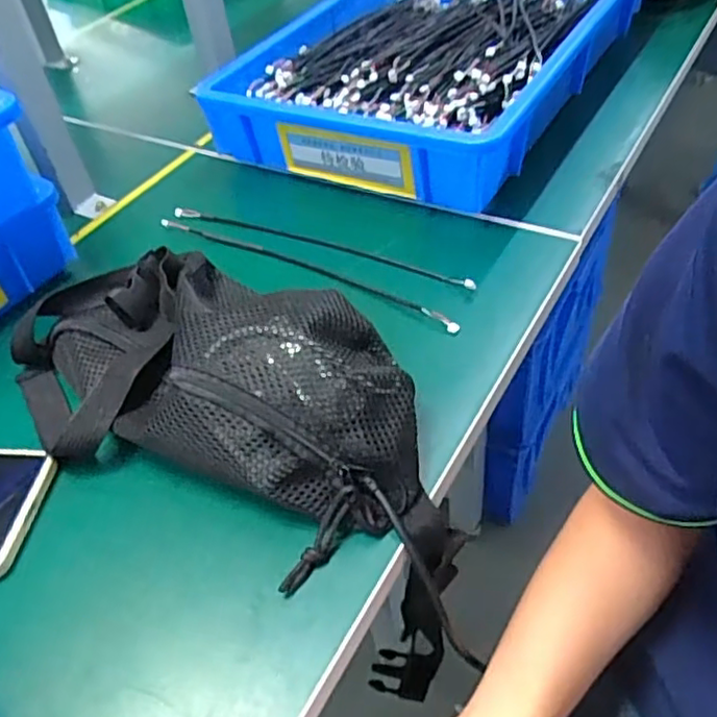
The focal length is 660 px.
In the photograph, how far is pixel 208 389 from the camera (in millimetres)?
336

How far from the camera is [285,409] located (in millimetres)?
337

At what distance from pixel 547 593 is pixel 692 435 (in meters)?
0.148

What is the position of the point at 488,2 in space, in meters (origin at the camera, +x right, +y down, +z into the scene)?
(0.136, -0.376, 0.678)

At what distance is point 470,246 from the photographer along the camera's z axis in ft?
1.633

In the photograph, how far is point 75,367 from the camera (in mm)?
421

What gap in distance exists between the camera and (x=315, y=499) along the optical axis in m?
0.344

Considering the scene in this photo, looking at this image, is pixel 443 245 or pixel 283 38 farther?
pixel 283 38

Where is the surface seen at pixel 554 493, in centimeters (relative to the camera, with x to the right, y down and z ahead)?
(31.2, 21.3, 108.7)

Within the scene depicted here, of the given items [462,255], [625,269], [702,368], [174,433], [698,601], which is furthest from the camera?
[625,269]

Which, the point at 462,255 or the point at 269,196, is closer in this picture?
the point at 462,255

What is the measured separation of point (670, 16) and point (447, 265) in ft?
1.561

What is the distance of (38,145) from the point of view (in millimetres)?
560

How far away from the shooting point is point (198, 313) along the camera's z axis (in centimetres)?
38.1

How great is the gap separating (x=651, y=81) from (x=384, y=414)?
611 mm

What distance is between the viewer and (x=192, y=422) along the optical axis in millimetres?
341

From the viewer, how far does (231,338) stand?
1.186 feet

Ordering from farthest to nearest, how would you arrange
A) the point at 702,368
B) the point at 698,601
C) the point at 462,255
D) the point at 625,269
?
1. the point at 625,269
2. the point at 462,255
3. the point at 698,601
4. the point at 702,368

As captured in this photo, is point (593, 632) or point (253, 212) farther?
point (253, 212)

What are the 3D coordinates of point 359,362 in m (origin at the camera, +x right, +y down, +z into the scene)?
(-0.001, 0.001, 0.368)

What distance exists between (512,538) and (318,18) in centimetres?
83.0

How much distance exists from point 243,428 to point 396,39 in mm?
458

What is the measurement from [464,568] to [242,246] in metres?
0.754
